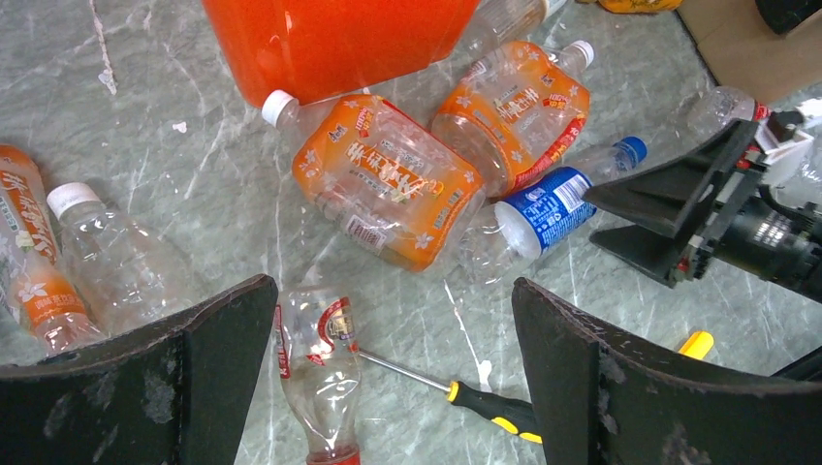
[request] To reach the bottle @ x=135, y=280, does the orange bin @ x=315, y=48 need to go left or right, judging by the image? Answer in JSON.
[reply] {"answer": "left"}
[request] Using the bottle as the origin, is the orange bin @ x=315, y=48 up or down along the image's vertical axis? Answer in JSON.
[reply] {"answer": "up"}
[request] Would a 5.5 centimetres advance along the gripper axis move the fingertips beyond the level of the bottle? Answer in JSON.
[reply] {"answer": false}
